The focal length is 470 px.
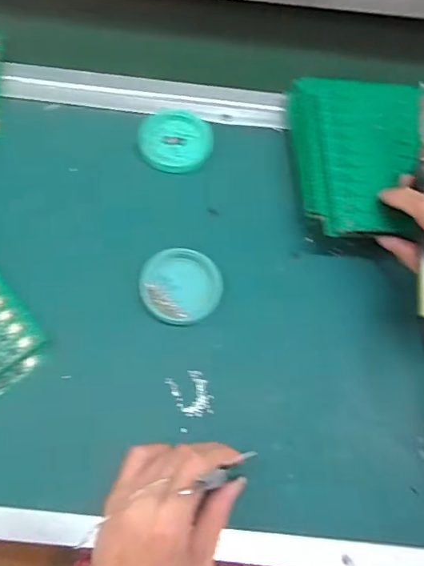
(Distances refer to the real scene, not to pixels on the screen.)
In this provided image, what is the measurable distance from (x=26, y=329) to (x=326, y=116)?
312 millimetres

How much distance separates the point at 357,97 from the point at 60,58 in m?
0.423

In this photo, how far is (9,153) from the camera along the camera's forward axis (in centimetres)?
45.6

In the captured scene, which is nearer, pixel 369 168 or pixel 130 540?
pixel 130 540

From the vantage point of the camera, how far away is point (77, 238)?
1.572 feet

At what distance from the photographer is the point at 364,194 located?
0.401 meters

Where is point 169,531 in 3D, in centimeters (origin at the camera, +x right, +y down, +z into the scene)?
(-2.5, 14.2, 26.9)

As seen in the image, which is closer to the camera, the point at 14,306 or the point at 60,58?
the point at 14,306

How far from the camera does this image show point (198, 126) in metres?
0.464

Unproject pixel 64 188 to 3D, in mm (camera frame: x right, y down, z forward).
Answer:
(-151, -97, 475)

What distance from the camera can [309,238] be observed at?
1.428 feet

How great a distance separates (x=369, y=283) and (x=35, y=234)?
324 millimetres

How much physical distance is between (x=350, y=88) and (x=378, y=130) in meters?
0.049

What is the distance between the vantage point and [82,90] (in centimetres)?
48.1

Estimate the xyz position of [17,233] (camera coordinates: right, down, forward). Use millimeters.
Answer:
(-197, -50, 467)

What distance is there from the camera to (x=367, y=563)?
33.5 cm

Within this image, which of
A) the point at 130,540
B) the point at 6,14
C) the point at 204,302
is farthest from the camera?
the point at 6,14

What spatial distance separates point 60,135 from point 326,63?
38.1 cm

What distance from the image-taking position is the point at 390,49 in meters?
0.605

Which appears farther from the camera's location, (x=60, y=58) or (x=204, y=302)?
(x=60, y=58)

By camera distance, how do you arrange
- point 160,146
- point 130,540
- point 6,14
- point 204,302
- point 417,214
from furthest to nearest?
1. point 6,14
2. point 160,146
3. point 204,302
4. point 417,214
5. point 130,540

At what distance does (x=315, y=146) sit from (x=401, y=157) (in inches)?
2.81

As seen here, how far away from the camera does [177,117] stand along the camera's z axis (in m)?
0.464
